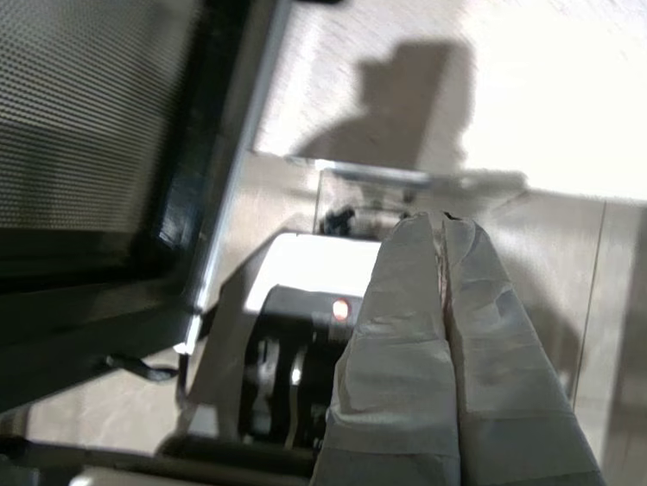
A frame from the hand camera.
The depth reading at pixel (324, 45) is 35.0 centimeters.
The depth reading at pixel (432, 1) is 33.4 centimeters.
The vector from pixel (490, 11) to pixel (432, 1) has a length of 3.5 centimeters.
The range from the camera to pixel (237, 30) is 28.5 centimeters.
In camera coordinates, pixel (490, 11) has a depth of 32.8 centimeters.
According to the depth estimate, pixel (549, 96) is 32.3 centimeters from the camera.
